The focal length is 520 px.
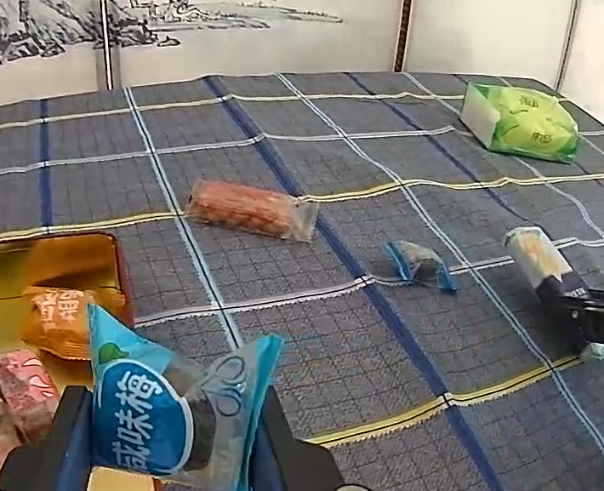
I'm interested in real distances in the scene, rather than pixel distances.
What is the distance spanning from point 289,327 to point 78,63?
57.2cm

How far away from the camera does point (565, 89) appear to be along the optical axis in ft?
3.724

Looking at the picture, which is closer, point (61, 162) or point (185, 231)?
point (185, 231)

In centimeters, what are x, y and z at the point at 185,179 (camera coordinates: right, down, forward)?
(-10.4, -5.9, 45.9)

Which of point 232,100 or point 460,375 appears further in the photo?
point 232,100

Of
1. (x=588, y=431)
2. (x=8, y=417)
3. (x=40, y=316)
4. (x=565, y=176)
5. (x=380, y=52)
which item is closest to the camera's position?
(x=8, y=417)

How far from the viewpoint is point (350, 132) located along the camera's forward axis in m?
0.579

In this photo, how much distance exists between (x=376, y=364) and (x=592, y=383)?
17.2 cm

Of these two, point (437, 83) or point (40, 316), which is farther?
point (437, 83)

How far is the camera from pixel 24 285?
0.311 metres

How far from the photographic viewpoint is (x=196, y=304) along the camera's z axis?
340 mm

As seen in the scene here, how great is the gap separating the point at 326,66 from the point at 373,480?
28.76 inches

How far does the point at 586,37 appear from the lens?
3.470ft

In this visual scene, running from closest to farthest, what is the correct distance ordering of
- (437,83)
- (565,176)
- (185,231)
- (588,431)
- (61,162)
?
1. (588,431)
2. (185,231)
3. (61,162)
4. (565,176)
5. (437,83)

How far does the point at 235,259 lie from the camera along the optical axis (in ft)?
1.252

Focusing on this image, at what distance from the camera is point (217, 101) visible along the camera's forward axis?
603 millimetres

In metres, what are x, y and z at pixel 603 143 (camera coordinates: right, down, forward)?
(0.482, -0.158, 0.711)

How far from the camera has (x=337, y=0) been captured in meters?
0.790

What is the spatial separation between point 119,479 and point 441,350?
217 millimetres

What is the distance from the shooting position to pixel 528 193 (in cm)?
53.0

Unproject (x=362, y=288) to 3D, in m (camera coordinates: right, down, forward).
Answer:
(0.044, 0.030, 0.372)

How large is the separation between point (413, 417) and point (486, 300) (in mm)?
132

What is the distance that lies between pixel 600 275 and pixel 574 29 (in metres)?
0.885
